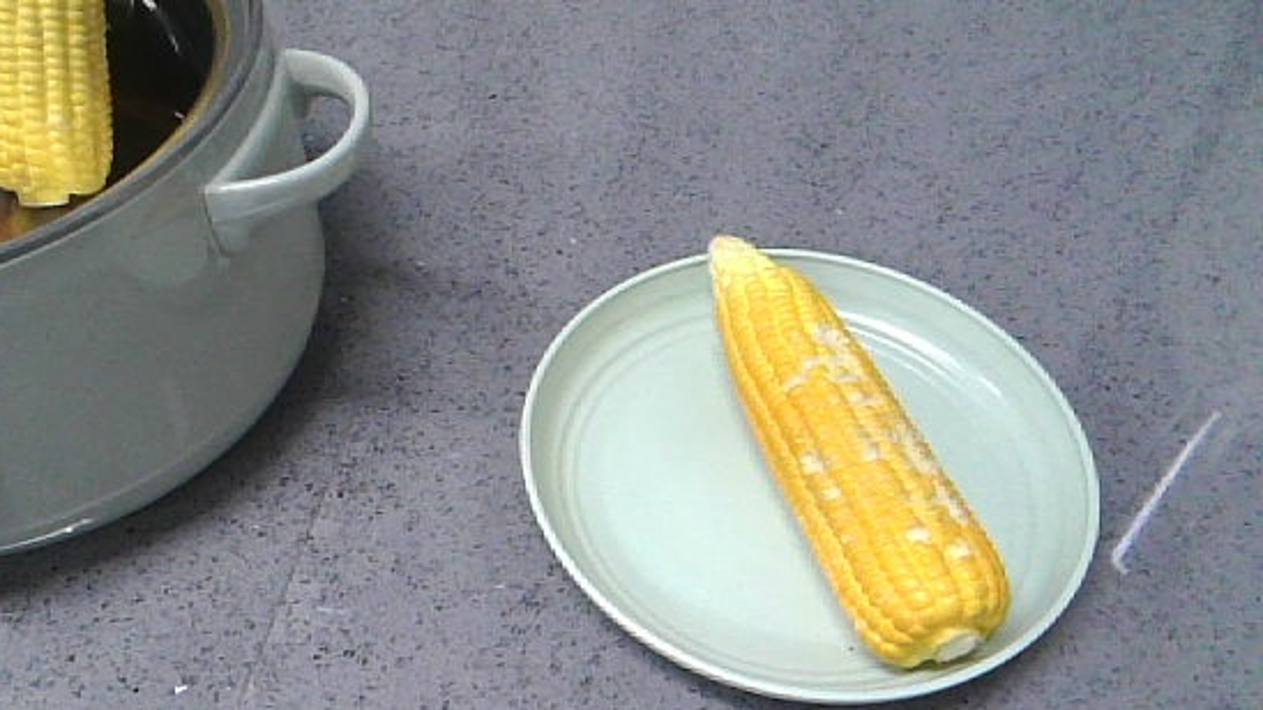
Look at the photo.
Tell me if the corn located at [911, 565] would slide into a 2cm opening without touching the sides. Yes or no?
Answer:
No.
Kindly provide the distance between the corn located at [911, 565] and the green plate located at [655, 501].
Answer:
Approx. 9.6cm.
Find which of the corn located at [911, 565] and the green plate located at [655, 501] lies farther from the camera.
Answer:
The green plate.
